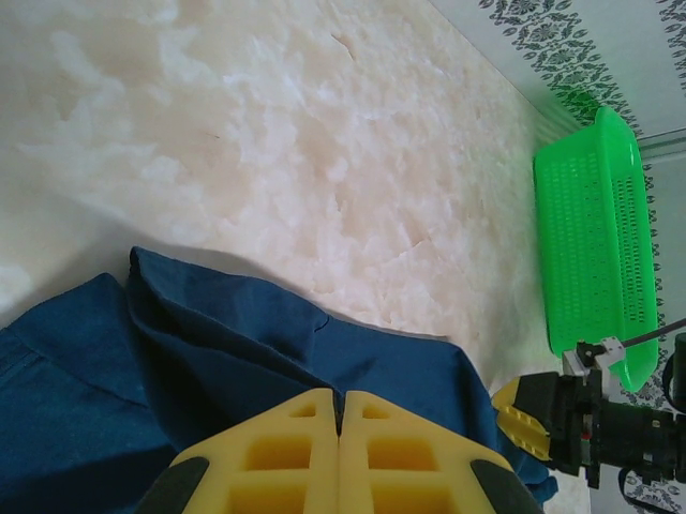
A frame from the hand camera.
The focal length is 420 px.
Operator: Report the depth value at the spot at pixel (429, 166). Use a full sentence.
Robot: The spot at pixel (429, 166) sits 15.9 inches from the camera.
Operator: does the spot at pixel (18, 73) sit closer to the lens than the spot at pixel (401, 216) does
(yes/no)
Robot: Yes
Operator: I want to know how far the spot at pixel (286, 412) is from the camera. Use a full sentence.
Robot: The depth at the spot at pixel (286, 412) is 3.1 inches.
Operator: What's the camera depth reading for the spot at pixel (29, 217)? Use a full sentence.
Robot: The distance from the camera to the spot at pixel (29, 217) is 6.9 inches.
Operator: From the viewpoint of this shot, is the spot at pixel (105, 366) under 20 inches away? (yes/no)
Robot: Yes
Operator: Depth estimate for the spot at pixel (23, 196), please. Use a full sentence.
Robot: Relative to the camera, the spot at pixel (23, 196) sits at a depth of 6.9 inches.
